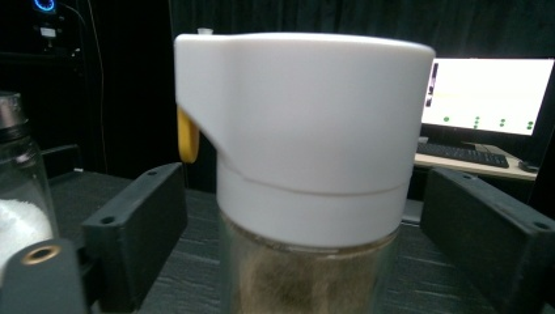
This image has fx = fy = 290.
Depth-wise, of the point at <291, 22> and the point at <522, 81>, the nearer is the point at <522, 81>.
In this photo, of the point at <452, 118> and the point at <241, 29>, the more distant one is the point at <241, 29>.
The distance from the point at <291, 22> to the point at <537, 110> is 1.6 metres.
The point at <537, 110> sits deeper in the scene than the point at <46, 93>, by 0.3 metres.
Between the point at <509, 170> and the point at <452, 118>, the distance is 0.5 metres.
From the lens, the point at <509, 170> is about 1.2 metres away.
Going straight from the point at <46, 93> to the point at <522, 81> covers 2.2 metres.
